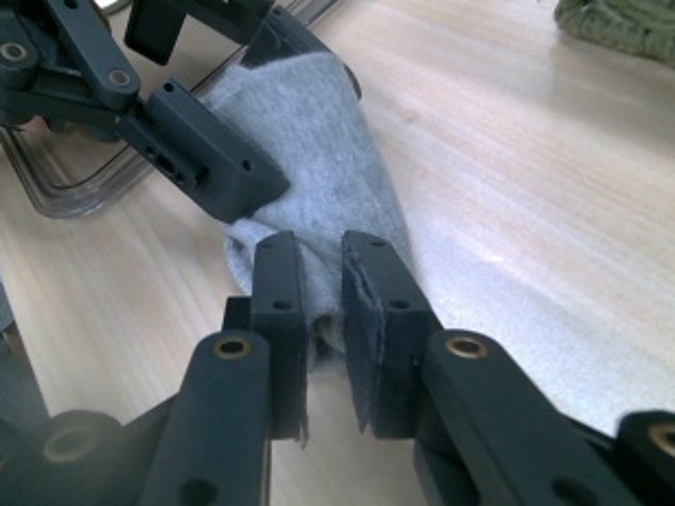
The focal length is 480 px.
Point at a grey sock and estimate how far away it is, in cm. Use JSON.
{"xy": [285, 104], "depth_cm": 10.5}
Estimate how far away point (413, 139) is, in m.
0.151
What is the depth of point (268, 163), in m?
0.105
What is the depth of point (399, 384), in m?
0.072
